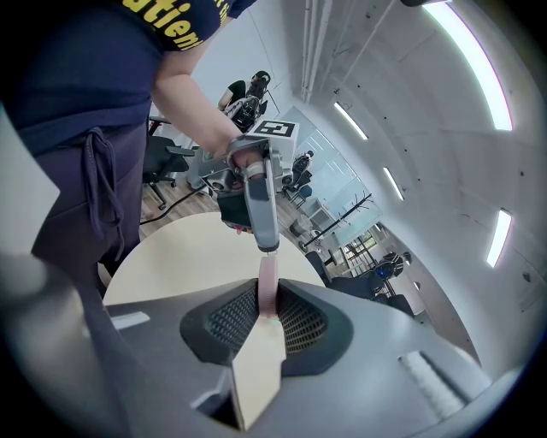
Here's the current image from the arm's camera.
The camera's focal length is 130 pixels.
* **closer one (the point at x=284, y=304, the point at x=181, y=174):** the point at x=284, y=304
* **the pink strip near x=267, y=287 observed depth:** 0.09 m
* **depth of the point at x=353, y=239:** 4.83 m
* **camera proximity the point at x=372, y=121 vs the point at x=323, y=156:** the point at x=372, y=121
